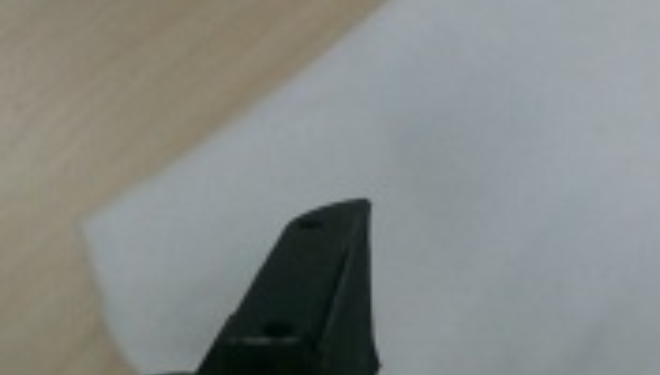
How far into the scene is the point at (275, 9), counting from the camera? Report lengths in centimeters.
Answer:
23.8
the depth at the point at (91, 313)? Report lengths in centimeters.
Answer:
19.6
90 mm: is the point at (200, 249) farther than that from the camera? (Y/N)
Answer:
Y
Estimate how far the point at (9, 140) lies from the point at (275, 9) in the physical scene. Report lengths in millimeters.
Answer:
79
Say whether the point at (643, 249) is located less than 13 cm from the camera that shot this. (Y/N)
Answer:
N
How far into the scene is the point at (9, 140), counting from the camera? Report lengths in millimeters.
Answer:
234
